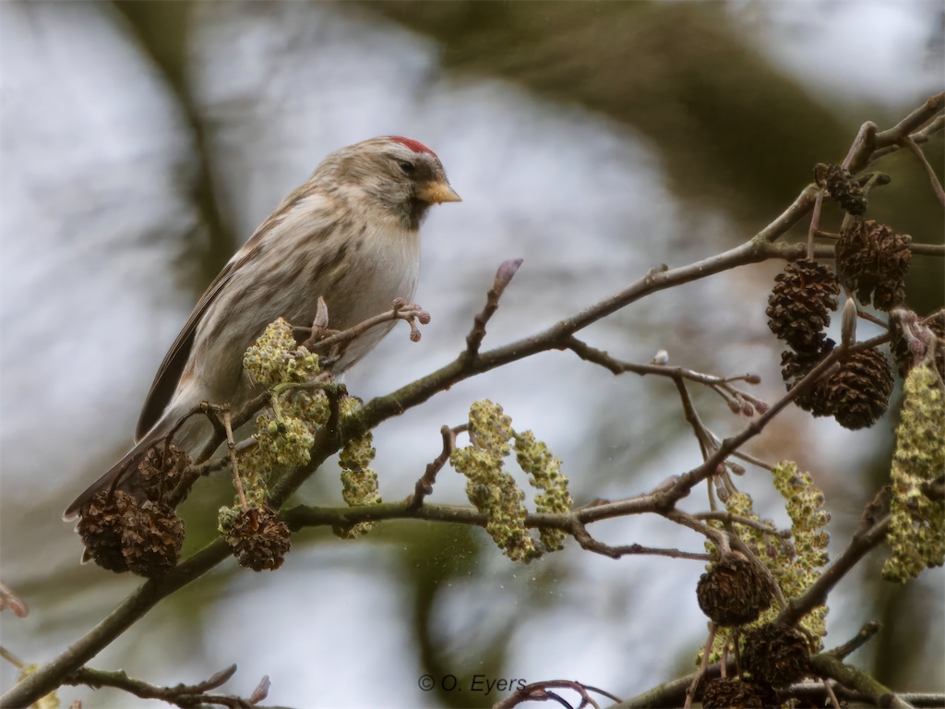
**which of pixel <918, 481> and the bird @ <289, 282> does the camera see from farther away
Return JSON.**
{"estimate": "bird @ <289, 282>"}

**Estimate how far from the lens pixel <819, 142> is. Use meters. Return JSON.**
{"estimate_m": 0.367}

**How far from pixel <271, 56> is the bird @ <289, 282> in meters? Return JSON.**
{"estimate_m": 0.139}

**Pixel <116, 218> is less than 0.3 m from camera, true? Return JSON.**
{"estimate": false}

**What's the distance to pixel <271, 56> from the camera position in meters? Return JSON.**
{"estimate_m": 0.450}

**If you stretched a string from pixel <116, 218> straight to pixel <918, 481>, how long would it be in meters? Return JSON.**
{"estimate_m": 0.295}

